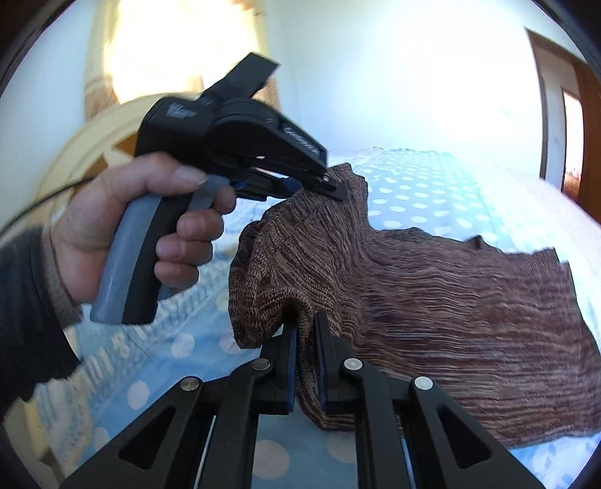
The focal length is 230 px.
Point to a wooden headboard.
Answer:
(113, 151)

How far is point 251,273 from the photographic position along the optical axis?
4.32 inches

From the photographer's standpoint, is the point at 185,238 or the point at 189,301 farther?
the point at 189,301

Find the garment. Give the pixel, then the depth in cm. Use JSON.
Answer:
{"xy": [432, 293], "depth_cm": 18.6}

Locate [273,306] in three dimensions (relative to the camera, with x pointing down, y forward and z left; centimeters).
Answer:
(2.2, 10.7, 1.4)

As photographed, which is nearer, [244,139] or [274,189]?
[244,139]

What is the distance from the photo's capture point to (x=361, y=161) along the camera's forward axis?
774 mm

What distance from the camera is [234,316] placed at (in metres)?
0.10

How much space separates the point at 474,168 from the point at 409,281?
83.6 centimetres

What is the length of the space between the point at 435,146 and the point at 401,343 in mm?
2114

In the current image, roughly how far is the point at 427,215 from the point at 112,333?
50.1 centimetres

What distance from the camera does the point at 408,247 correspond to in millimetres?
251

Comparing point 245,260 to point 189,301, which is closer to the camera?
point 245,260

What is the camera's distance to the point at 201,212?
0.409 feet

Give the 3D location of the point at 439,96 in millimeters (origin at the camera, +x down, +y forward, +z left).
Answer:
(-1391, 1355, -1172)

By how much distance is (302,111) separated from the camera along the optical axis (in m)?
2.04

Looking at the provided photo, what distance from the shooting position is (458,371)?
0.399 ft

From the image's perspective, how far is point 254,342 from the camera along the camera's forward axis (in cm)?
10.1

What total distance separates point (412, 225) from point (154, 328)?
0.38 meters
